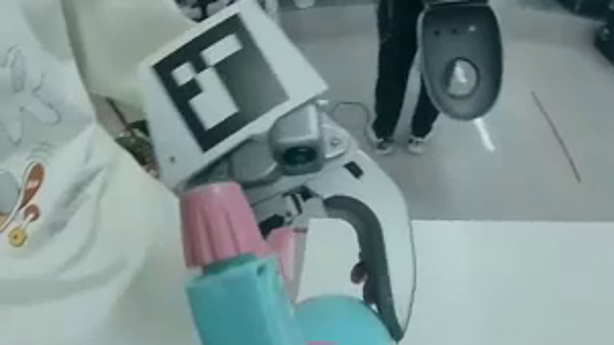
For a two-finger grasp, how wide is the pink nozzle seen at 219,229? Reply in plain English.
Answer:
The real width of the pink nozzle seen at 219,229 is roughly 0.016 meters.
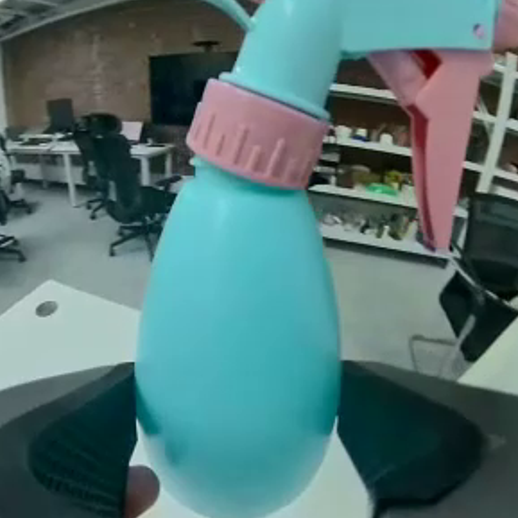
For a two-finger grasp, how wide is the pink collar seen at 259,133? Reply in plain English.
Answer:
The real width of the pink collar seen at 259,133 is roughly 0.018 meters.
